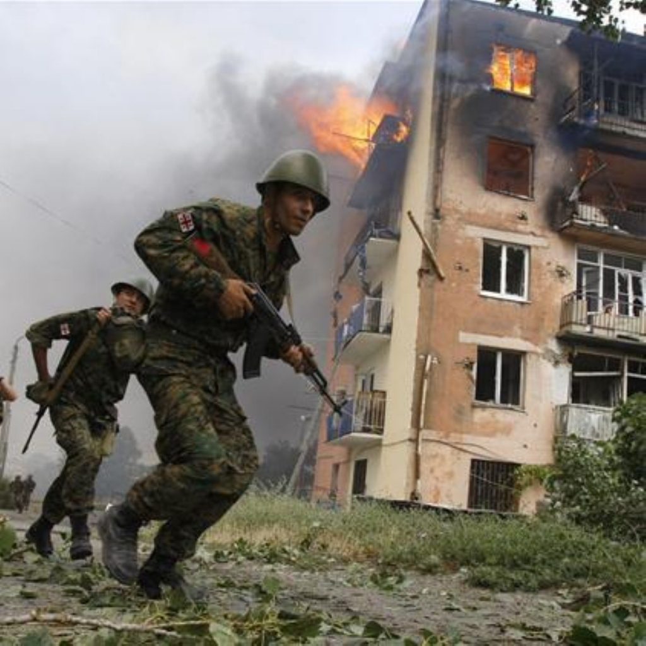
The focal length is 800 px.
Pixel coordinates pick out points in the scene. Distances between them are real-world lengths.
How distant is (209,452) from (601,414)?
1764 cm

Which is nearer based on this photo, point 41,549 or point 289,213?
point 289,213

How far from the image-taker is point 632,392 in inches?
797

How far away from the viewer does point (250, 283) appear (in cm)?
344

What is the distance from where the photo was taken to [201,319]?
3361mm

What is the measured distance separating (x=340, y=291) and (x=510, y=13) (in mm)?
11412

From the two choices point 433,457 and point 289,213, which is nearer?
point 289,213

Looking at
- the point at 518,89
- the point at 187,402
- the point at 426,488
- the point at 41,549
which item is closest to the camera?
the point at 187,402

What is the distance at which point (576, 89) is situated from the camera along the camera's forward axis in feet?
70.3

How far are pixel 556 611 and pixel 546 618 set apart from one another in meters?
0.40

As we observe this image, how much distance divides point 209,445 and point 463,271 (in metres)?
17.3

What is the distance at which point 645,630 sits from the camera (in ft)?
7.32

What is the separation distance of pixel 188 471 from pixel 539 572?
12.3 ft

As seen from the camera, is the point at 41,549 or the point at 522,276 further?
the point at 522,276

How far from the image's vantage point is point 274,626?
7.69 feet

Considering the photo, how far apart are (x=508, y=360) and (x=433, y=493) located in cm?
393

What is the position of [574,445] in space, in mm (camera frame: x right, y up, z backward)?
(3861, -1885, -12273)

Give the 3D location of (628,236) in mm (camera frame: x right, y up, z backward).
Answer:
(7807, 2204, -20453)

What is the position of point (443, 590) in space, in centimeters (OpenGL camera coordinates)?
(79, -176, -524)

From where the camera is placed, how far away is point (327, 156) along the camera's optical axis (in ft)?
91.7

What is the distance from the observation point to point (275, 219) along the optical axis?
353cm

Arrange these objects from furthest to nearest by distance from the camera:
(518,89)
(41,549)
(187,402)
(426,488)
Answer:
(518,89) > (426,488) > (41,549) > (187,402)

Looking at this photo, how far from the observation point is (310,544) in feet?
27.4
